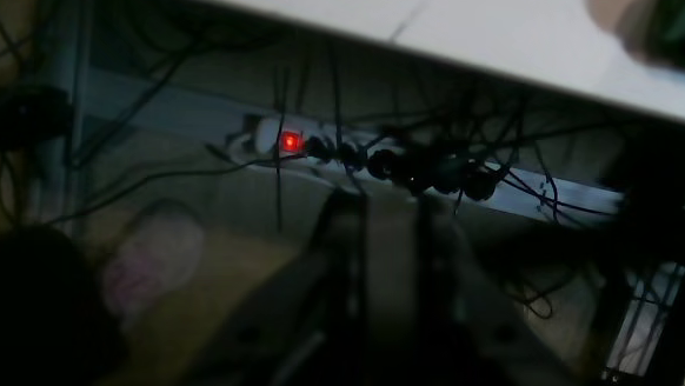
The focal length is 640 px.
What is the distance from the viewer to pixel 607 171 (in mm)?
826

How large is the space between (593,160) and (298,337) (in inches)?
31.99

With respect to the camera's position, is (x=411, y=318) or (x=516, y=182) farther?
(x=516, y=182)

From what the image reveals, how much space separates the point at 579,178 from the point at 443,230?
77.9cm

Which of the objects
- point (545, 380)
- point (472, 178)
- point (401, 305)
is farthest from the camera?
point (472, 178)

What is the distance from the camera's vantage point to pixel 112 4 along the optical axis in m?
0.827

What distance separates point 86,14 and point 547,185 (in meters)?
0.612

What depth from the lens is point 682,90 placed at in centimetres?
13.5

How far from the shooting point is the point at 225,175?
870mm

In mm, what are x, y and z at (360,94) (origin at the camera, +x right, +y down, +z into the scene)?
(25, -121, 827)

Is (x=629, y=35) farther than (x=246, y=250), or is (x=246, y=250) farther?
(x=246, y=250)

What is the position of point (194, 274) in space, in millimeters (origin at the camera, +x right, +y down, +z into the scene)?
(-203, 115, 895)

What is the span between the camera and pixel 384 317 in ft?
0.329

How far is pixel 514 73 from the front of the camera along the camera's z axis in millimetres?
136

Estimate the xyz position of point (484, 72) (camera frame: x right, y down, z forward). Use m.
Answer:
(0.030, -0.025, 0.139)

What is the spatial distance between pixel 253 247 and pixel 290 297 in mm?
802

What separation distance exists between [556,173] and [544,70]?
731mm

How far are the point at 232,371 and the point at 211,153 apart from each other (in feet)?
2.618

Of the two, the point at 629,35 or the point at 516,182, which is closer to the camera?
the point at 629,35

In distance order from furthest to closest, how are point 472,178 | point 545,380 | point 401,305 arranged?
point 472,178, point 401,305, point 545,380

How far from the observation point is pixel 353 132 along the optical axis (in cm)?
82.1

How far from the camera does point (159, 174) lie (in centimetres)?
87.5

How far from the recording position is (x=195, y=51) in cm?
83.4
